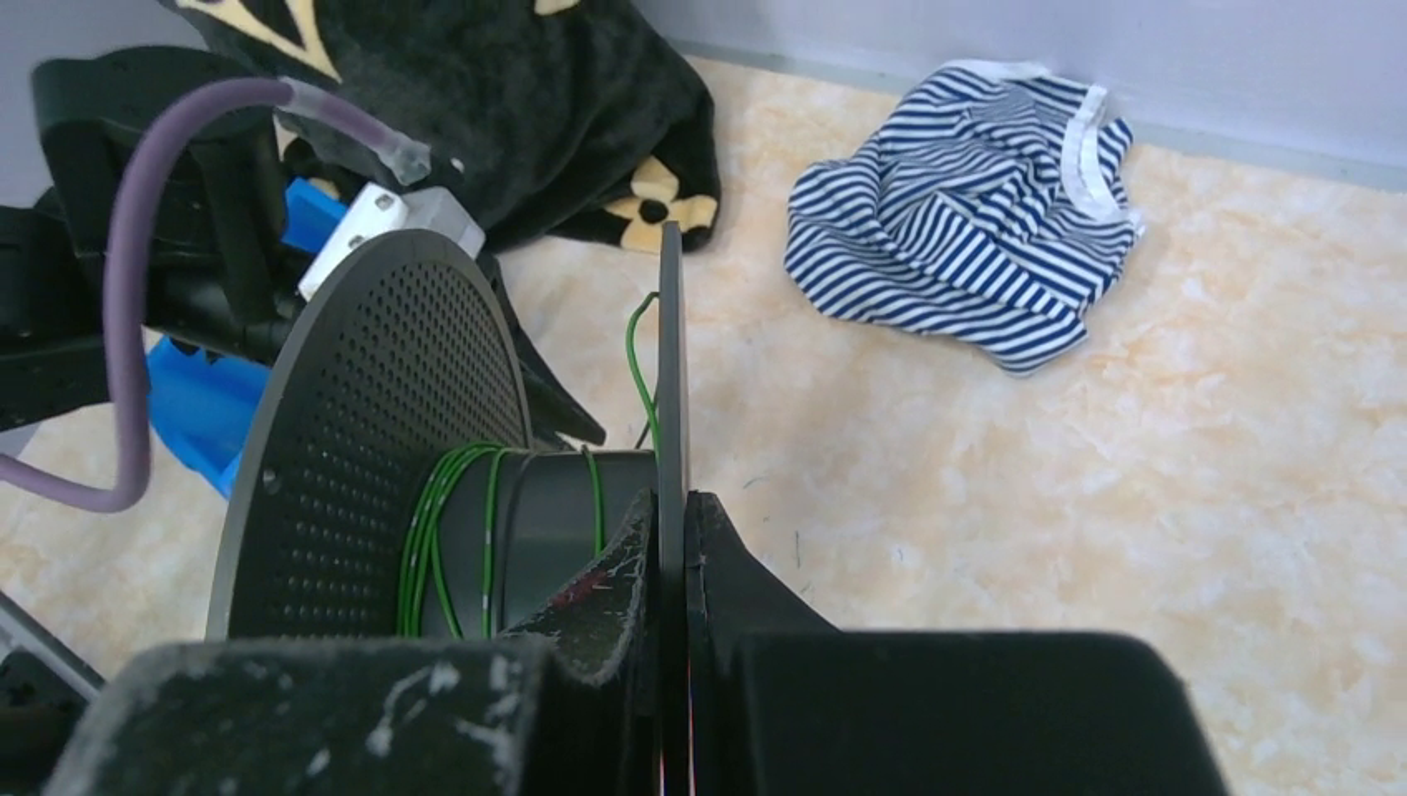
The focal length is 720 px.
Planning a pinch grasp on the striped cloth located at <964, 232>: how wide is it? Measure in mm. Roughly is fine. Don't use digits. -> two hundred two millimetres
So how far away from us is the striped cloth located at <964, 232> in this picture? Measure in mm. Roughly is fine. Don't use digits. -> four hundred seventy-one millimetres
